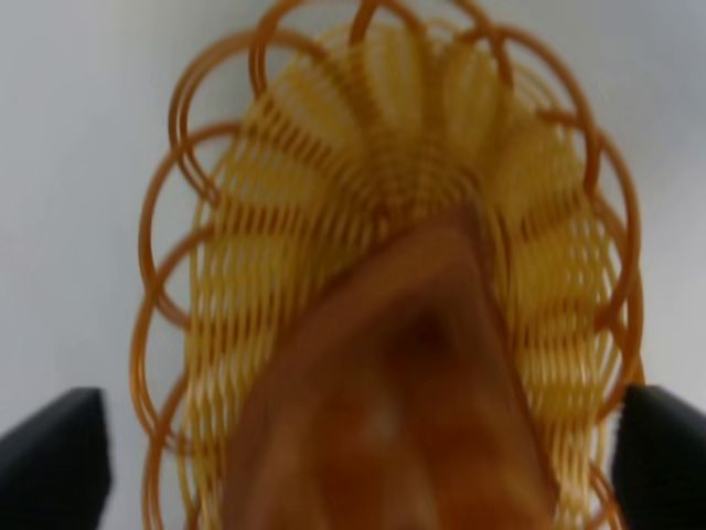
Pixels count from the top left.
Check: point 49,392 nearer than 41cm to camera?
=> yes
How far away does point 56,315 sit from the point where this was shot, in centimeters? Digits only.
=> 20.1
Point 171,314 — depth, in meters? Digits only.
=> 0.194
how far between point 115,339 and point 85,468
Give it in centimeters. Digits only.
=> 11.0
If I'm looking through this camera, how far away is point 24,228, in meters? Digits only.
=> 0.201
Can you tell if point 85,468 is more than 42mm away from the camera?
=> yes
